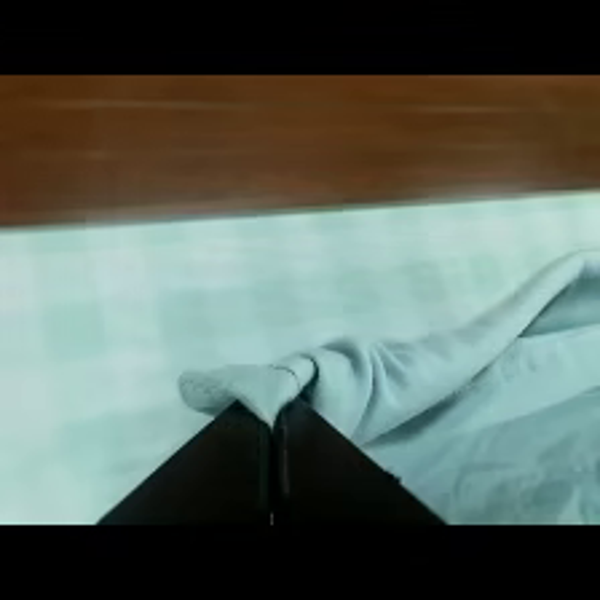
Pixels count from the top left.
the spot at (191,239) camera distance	49.5 cm
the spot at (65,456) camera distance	40.1 cm
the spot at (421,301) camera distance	57.5 cm
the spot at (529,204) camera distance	68.6 cm
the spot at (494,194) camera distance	66.7 cm
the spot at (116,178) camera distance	48.3 cm
